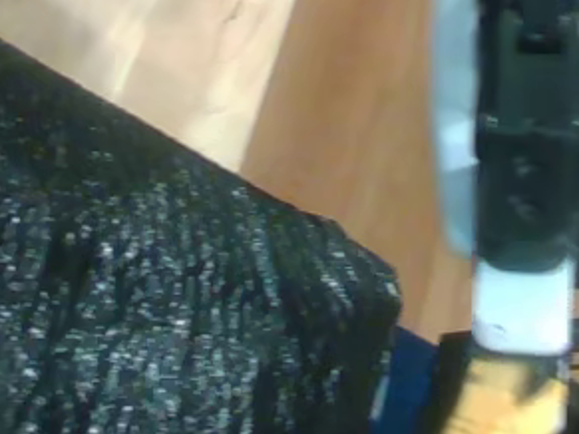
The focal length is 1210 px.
[request] the depth at the spot at pixel (339,150)? Measure in inches.
[reply] 71.9
[request] What is the distance between the camera and the spot at pixel (166,309)? Measure in inches.
[reply] 22.2
[request] Looking at this photo, what's the depth of the spot at pixel (285,427)? Measure in inches.
[reply] 23.8
[request] I want to know how far the spot at pixel (353,18) is from the spot at pixel (339,150). Measure in inches.
[reply] 8.5
[request] how far away is the spot at pixel (245,373) from the camera in this shot
Measure in inches.
[reply] 23.2
[request] how far away is the spot at pixel (112,313) from the camera in this shot
Measure in inches.
[reply] 21.6
[request] Camera-to-spot at pixel (72,192) range? Measure in inches.
[reply] 21.2
[request] In this picture, how far from the camera is the spot at pixel (353,18)? Measure in inches.
[reply] 73.8
